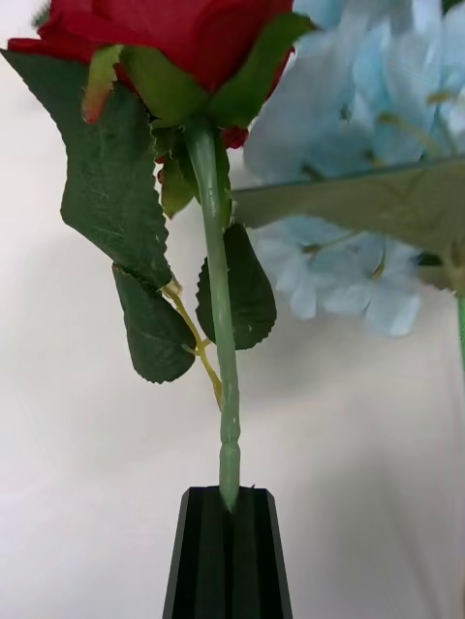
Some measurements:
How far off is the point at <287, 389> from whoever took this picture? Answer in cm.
20.2
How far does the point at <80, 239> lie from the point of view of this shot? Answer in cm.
21.4
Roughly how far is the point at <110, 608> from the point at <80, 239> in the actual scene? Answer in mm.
194
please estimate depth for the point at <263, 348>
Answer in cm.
20.4
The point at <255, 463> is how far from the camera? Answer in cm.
19.7
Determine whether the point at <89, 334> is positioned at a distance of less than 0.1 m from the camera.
no
